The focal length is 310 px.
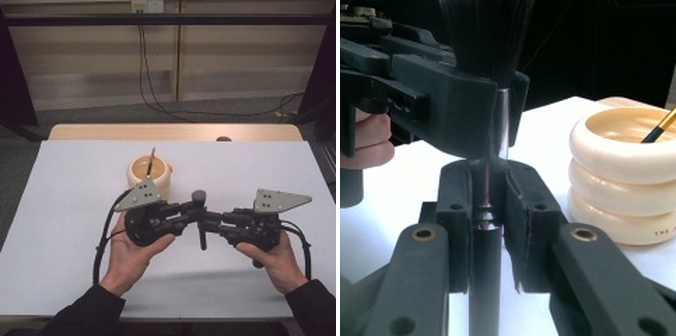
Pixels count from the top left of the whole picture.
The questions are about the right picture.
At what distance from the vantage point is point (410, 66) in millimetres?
92

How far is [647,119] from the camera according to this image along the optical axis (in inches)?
12.08

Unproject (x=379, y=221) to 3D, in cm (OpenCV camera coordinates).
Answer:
(-14.9, 6.3, 33.6)

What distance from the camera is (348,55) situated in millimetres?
103

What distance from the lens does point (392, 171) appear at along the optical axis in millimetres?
440

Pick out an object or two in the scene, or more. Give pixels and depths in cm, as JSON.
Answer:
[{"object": "cream ringed holder", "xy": [633, 183], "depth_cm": 25.3}, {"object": "gold-tipped pencil", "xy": [671, 115], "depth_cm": 28.0}]

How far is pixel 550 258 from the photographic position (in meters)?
0.074

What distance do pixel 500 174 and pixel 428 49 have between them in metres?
0.085

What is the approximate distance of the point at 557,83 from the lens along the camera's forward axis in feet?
3.730

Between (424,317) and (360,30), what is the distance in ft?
0.478

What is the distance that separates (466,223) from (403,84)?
0.054 m

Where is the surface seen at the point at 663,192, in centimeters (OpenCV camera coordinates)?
(11.8, 1.9, 25.5)

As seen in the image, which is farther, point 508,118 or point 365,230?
point 365,230

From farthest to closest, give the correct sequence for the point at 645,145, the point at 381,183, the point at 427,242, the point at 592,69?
the point at 592,69 → the point at 381,183 → the point at 645,145 → the point at 427,242

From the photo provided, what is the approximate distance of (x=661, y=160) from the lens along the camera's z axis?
23.8 centimetres

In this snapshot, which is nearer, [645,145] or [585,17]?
[645,145]

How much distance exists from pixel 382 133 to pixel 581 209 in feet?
0.652

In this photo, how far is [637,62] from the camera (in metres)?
1.297
